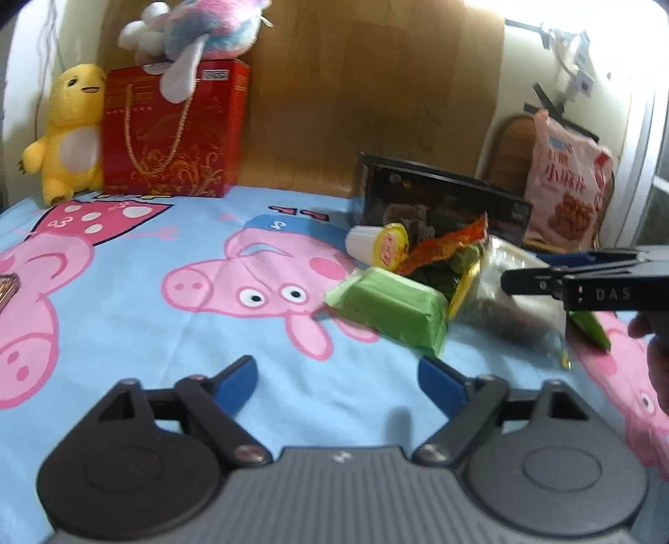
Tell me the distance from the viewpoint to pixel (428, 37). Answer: Approximately 0.361 meters
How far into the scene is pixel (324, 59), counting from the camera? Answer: Approximately 0.390 meters
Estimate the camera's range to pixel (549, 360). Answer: Approximately 0.197 meters
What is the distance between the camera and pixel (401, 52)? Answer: Approximately 0.379 meters
